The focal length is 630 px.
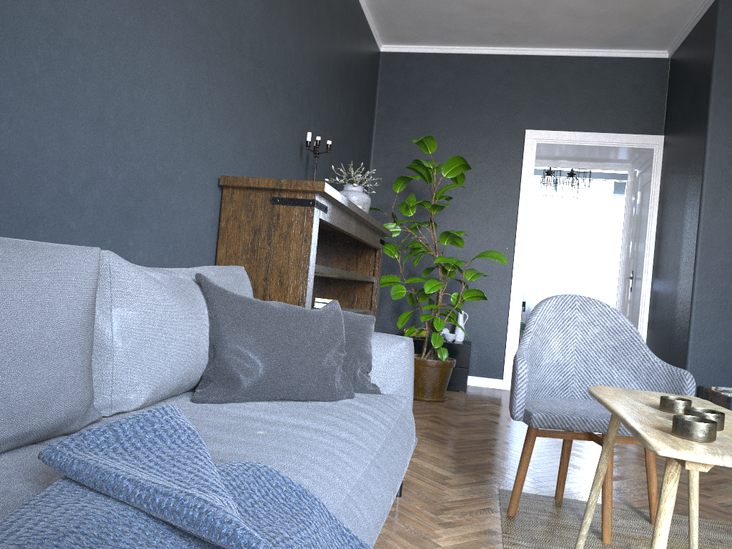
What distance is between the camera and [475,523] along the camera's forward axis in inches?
84.4

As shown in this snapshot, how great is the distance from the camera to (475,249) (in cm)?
563

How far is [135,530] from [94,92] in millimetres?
1431

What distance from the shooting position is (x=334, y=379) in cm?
184

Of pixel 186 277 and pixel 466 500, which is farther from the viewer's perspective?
pixel 466 500

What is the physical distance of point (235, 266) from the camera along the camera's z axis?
89.2 inches

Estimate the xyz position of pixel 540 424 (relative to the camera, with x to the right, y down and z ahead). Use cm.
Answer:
(57, 46, 208)

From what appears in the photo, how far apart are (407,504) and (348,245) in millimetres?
2400

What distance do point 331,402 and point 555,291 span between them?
8550mm

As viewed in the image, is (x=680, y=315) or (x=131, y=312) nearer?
(x=131, y=312)

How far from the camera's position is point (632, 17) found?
15.8 feet

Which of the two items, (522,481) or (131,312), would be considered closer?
(131,312)

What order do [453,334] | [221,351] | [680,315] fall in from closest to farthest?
[221,351], [680,315], [453,334]

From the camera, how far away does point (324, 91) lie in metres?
4.11

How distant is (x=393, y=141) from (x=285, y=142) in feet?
8.18

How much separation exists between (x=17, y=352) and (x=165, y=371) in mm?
523

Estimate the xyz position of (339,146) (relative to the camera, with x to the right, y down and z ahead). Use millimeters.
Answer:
(-196, -1008, 4638)

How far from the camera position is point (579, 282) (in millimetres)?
9781

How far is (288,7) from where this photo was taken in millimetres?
3308

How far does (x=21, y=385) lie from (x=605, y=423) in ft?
5.73

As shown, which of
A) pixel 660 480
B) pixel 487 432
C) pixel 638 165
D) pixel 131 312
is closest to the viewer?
pixel 131 312

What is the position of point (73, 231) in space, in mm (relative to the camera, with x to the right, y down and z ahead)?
(-813, -148, 1760)

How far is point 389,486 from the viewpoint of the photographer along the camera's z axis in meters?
1.44
